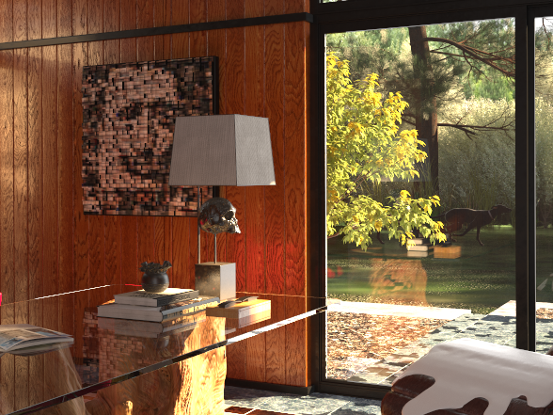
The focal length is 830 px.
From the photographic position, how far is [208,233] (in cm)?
459

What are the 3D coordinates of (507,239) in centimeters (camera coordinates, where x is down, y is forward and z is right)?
(15, 391, 109)

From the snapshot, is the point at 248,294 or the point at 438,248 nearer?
the point at 248,294

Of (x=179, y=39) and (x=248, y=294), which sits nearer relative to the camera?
(x=248, y=294)

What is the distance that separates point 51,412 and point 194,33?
2.58m

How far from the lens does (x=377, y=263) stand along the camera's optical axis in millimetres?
4222

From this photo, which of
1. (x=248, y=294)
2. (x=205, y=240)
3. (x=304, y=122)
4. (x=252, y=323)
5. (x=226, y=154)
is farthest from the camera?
(x=205, y=240)

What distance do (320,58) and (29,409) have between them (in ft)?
9.45

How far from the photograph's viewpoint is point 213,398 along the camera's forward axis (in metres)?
3.32

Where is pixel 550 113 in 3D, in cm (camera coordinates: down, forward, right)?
(-44, 384, 128)

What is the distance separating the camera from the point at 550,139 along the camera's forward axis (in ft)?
12.6

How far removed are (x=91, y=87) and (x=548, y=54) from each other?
100 inches

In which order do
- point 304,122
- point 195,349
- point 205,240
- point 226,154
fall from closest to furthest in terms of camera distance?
point 195,349 < point 226,154 < point 304,122 < point 205,240

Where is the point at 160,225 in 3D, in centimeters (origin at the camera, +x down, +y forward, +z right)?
(10, 474, -66)

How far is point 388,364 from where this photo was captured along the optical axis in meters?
4.21

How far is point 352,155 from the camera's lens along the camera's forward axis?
4263 millimetres

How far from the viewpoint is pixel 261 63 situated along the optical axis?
440cm

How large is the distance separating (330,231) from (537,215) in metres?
1.05

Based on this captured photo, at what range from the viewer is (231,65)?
4.49 metres

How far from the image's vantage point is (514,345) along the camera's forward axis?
3912 millimetres

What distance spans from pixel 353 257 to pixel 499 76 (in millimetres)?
1162

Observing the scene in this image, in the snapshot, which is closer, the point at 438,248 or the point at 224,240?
the point at 438,248

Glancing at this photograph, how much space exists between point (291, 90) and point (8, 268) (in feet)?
7.31
